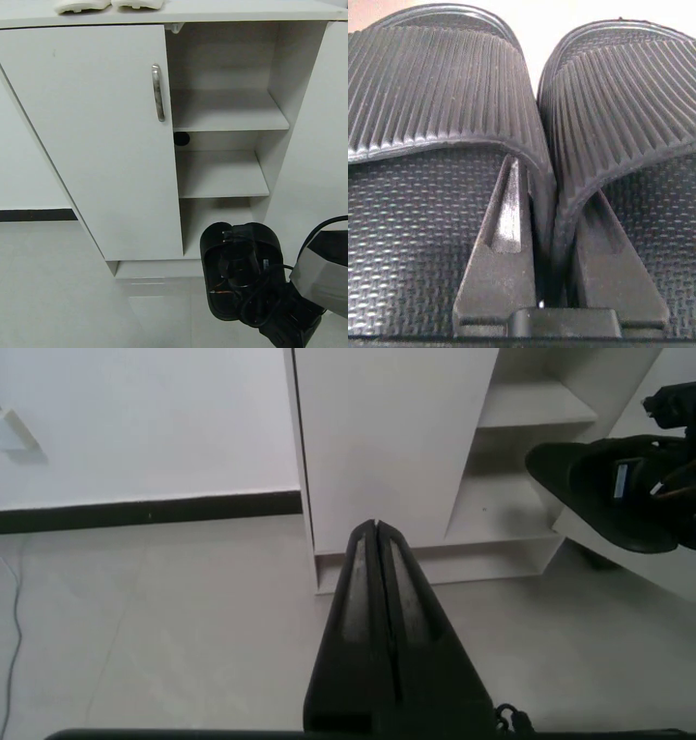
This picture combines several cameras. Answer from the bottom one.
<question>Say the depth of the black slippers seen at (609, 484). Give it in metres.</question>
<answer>Approximately 0.391 metres</answer>
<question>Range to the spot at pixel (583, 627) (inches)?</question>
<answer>Approximately 30.0 inches</answer>
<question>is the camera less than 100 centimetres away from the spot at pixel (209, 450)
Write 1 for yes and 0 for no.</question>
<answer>1</answer>
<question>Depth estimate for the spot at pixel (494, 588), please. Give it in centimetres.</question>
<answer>Approximately 81.6 centimetres</answer>
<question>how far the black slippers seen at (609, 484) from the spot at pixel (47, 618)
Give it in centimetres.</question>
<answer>Approximately 103.8 centimetres</answer>
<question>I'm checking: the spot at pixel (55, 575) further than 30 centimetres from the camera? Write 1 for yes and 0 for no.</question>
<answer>1</answer>
